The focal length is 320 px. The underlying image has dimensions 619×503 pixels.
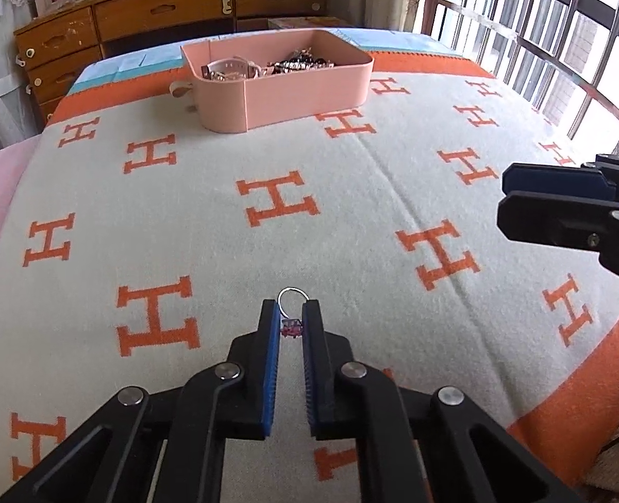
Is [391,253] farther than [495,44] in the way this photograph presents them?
No

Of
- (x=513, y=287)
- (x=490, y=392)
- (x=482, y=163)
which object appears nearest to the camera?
(x=490, y=392)

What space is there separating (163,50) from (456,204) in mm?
463

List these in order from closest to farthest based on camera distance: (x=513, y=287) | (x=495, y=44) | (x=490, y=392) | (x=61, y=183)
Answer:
(x=490, y=392)
(x=513, y=287)
(x=61, y=183)
(x=495, y=44)

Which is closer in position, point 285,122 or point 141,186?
point 141,186

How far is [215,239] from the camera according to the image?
0.611ft

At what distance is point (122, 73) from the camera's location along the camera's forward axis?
13.05 inches

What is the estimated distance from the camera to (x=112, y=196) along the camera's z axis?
0.658 feet

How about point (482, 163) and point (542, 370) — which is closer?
point (542, 370)

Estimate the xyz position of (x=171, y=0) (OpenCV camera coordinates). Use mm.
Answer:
(-449, -822, 725)

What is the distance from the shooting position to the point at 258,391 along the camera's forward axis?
0.08 m

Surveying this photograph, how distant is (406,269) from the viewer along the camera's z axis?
0.18m

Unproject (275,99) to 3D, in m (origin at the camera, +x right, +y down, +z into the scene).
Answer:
(-0.027, -0.127, 0.243)

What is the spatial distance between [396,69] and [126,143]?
1.125 feet

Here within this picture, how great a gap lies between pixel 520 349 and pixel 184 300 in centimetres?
19.9

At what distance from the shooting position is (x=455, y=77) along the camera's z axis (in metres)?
0.38

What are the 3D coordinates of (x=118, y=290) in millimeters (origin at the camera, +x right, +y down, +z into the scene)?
(-111, 25, 160)

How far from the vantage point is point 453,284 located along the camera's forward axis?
17.9 cm

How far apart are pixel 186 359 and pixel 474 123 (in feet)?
1.14

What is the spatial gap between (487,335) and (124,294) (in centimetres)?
21.1

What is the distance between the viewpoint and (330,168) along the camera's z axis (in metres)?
0.23

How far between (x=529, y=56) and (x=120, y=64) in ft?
2.87

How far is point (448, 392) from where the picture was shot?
73 mm
